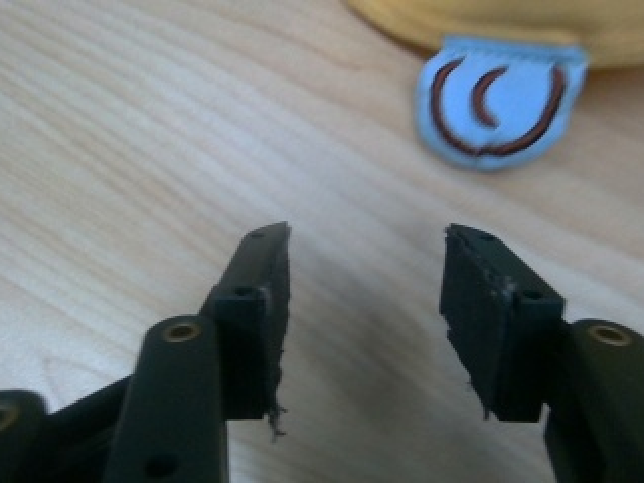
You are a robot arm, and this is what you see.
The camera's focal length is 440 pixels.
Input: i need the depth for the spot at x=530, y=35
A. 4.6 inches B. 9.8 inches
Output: A
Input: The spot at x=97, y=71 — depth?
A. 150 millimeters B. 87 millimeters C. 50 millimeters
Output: A
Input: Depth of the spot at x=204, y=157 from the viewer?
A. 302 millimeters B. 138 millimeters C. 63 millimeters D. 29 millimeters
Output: B
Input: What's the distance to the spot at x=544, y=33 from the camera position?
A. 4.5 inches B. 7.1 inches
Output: A
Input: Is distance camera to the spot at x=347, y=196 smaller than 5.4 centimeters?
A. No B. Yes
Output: A
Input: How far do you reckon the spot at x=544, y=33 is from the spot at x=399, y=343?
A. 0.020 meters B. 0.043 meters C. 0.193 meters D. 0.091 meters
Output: D
